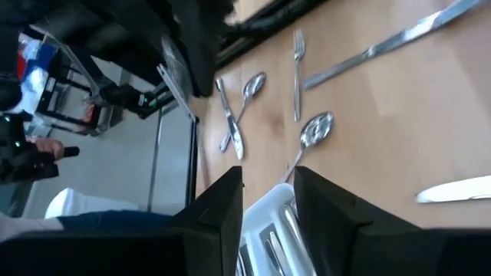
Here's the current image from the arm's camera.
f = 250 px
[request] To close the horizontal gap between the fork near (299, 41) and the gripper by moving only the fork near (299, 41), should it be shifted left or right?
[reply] left
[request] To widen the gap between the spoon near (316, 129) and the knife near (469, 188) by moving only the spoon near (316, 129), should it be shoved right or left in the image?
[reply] left
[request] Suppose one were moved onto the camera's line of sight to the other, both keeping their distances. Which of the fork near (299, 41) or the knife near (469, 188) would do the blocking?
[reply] the knife
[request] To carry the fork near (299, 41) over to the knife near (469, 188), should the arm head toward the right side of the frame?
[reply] yes
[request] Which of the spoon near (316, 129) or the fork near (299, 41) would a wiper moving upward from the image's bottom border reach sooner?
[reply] the spoon
